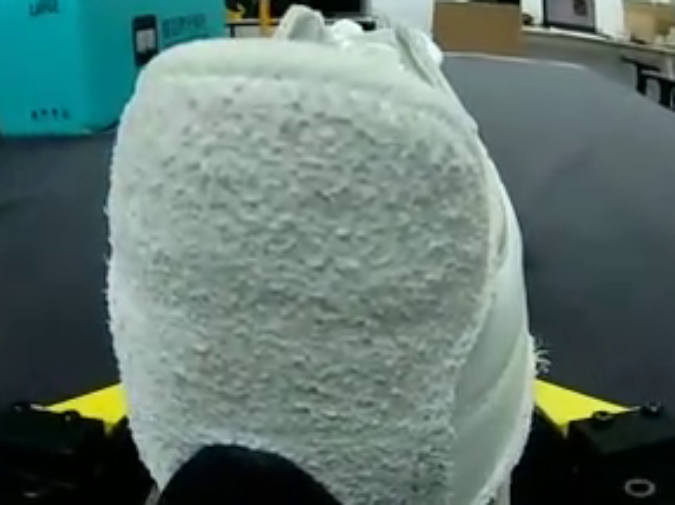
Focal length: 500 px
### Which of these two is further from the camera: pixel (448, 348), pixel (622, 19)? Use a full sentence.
For pixel (448, 348) versus pixel (622, 19), the deeper object is pixel (622, 19).

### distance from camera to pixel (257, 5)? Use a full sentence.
The distance from the camera to pixel (257, 5) comes out to 2.58 m.

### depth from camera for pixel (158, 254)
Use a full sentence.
From the lens, pixel (158, 254) is about 0.06 m away.

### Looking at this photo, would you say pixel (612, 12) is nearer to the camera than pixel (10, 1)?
no

